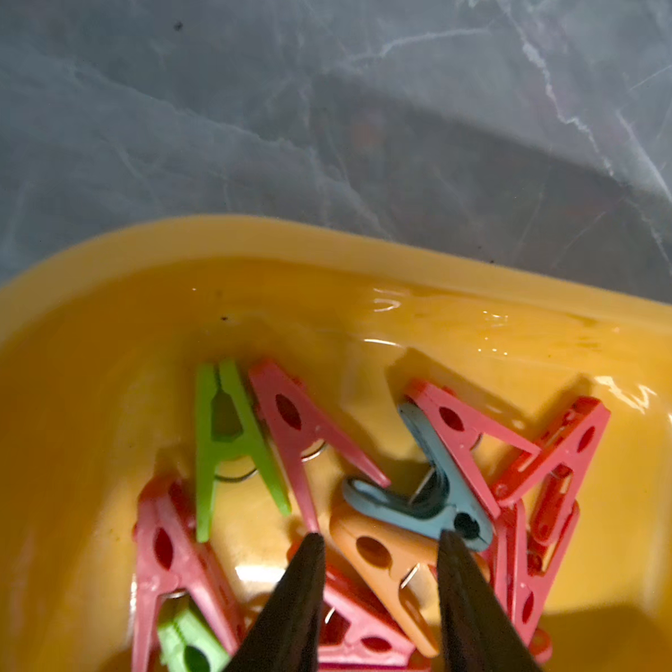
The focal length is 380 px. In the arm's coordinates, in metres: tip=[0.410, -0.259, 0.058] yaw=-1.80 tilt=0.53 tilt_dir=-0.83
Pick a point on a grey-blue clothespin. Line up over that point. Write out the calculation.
Grey-blue clothespin: at (444, 505)
Going straight down, the gripper lands at: (361, 502)
Error right in the image ≈ 0.026 m
Error up in the image ≈ -0.003 m
Image right, in the arm's axes = (cos(yaw), sin(yaw)) = (cos(-1.80), sin(-1.80)) = (-0.227, -0.974)
Image up, in the arm's axes = (-sin(yaw), cos(yaw)) = (0.974, -0.227)
Move = error right · image right + error up · image up = 0.026 · (-0.227, -0.974) + (-0.003) · (0.974, -0.227) = (-0.009, -0.025) m
Target = tip + move = (0.410, -0.259) + (-0.009, -0.025) = (0.401, -0.284) m
Length of the move = √((-0.009)² + (-0.025)²) = 0.027 m
Lined up before the move (within 0.02 m)? 0.027 ≥ 0.02, so no
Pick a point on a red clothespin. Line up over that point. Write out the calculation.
Red clothespin: at (178, 565)
Going straight down, the gripper lands at: (361, 502)
Error right in the image ≈ -0.053 m
Error up in the image ≈ -0.011 m
Image right, in the arm's axes = (cos(yaw), sin(yaw)) = (cos(-1.80), sin(-1.80)) = (-0.227, -0.974)
Image up, in the arm's axes = (-sin(yaw), cos(yaw)) = (0.974, -0.227)
Move = error right · image right + error up · image up = -0.053 · (-0.227, -0.974) + (-0.011) · (0.974, -0.227) = (0.001, 0.054) m
Target = tip + move = (0.410, -0.259) + (0.001, 0.054) = (0.411, -0.205) m
Length of the move = √(0.001² + 0.054²) = 0.054 m
Lined up before the move (within 0.02 m)? 0.054 ≥ 0.02, so no
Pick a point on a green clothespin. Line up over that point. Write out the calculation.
Green clothespin: at (227, 425)
Going straight down, the gripper lands at: (361, 502)
Error right in the image ≈ -0.040 m
Error up in the image ≈ 0.025 m
Image right, in the arm's axes = (cos(yaw), sin(yaw)) = (cos(-1.80), sin(-1.80)) = (-0.227, -0.974)
Image up, in the arm's axes = (-sin(yaw), cos(yaw)) = (0.974, -0.227)
Move = error right · image right + error up · image up = -0.040 · (-0.227, -0.974) + 0.025 · (0.974, -0.227) = (0.033, 0.033) m
Target = tip + move = (0.410, -0.259) + (0.033, 0.033) = (0.443, -0.226) m
Length of the move = √(0.033² + 0.033²) = 0.047 m
Lined up before the move (within 0.02 m)? 0.047 ≥ 0.02, so no
